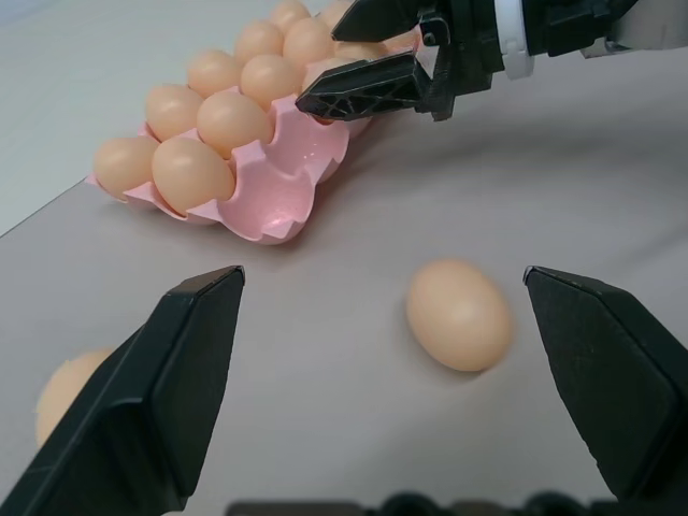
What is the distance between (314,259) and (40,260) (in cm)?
16.3

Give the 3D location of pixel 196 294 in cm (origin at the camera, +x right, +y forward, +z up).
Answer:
(-2.7, 7.7, -0.6)

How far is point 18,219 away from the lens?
269mm

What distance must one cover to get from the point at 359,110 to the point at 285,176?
2.11 inches

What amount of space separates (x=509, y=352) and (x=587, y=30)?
0.139 m

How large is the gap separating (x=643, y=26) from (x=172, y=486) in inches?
8.65

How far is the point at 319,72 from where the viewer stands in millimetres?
274

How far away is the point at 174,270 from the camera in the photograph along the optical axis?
0.227m

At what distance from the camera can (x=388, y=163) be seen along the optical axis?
264mm

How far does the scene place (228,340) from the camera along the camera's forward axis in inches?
3.57

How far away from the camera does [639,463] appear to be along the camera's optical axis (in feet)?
0.214

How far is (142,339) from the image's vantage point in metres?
0.068

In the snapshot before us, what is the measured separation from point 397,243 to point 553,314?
0.432 ft

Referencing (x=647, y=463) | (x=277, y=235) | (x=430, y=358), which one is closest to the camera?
(x=647, y=463)

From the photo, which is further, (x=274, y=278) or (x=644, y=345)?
(x=274, y=278)

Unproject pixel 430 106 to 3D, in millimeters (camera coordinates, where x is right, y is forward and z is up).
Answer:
(43, 206, 74)

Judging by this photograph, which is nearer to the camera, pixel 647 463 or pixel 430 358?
pixel 647 463

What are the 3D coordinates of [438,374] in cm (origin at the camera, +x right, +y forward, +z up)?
(3.9, 17.2, -4.7)

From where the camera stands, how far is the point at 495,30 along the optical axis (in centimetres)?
18.0

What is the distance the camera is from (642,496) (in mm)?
65

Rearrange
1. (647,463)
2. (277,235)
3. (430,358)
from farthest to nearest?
(277,235), (430,358), (647,463)

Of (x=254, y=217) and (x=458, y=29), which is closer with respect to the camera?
(x=458, y=29)

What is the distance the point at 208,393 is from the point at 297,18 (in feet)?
1.073
